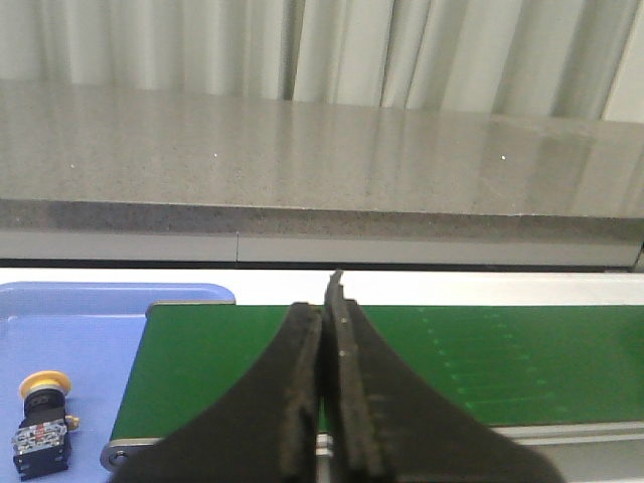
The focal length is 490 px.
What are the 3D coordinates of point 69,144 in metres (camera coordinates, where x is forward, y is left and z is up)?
(0.743, 0.378, 0.112)

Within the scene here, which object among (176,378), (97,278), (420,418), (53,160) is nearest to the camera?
(420,418)

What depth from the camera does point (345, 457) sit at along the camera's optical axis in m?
0.069

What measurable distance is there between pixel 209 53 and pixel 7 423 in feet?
2.782

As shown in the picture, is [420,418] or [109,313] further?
[109,313]

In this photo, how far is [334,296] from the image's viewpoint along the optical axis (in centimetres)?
11.5

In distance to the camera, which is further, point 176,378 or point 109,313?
point 109,313

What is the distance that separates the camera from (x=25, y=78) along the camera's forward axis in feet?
3.510

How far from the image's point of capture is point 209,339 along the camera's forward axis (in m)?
0.427

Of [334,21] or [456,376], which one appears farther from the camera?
[334,21]

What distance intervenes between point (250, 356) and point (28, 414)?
176 millimetres

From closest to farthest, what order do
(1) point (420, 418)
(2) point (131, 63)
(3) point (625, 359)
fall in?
(1) point (420, 418) < (3) point (625, 359) < (2) point (131, 63)

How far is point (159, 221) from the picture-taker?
1.984 ft

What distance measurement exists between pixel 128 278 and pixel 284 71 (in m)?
0.679

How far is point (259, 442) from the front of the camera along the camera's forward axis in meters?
0.061

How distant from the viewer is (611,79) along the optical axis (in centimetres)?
124.0

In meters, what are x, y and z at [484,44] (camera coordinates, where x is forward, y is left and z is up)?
(1.175, -0.382, 0.412)

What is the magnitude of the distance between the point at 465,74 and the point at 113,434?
1.123 m

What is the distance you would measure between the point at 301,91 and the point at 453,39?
0.380m

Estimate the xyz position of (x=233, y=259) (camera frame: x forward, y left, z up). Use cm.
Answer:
(64.6, 11.6, -5.2)

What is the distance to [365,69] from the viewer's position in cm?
113.5

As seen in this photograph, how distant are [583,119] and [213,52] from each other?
86.0 centimetres

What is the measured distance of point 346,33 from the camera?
1.093 meters
